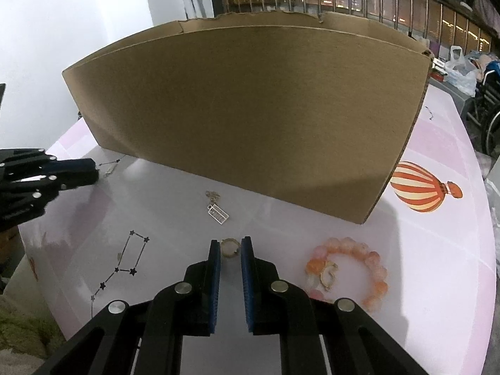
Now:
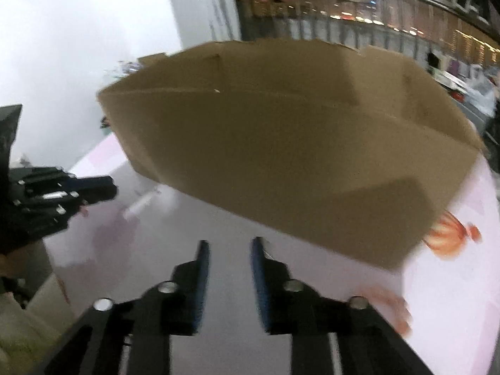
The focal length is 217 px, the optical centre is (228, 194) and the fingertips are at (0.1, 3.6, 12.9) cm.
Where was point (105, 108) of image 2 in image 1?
[70, 84]
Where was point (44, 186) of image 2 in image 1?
[25, 169]
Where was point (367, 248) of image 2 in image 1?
[335, 204]
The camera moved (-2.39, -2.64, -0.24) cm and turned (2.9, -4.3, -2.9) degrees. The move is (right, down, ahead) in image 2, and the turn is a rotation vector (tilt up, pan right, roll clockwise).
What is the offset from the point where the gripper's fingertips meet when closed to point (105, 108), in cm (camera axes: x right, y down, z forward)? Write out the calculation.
Match in image 1: (70, 84)
Lens distortion: too large to triangulate
Depth by eye ~ 19.5 cm
Right of the camera ~ -13.4 cm
Down from the camera ~ -9.3 cm
Offset = (right, down, depth) - fingertips = (-13.4, -9.3, 19.5) - (0.1, 3.6, 12.9) = (-13.5, -12.9, 6.6) cm
Between the fingers? no
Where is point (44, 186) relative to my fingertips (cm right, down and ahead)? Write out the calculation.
Match in image 1: (25, 169)
Lens distortion: too large to triangulate
Depth by eye ~ 17.2 cm
Right of the camera ~ -19.9 cm
Down from the camera ~ -0.8 cm
Offset = (right, down, depth) - fingertips = (-19.9, -0.8, 17.2) - (0.1, 3.6, 12.9) = (-20.0, -4.4, 4.3) cm
Between the fingers? no
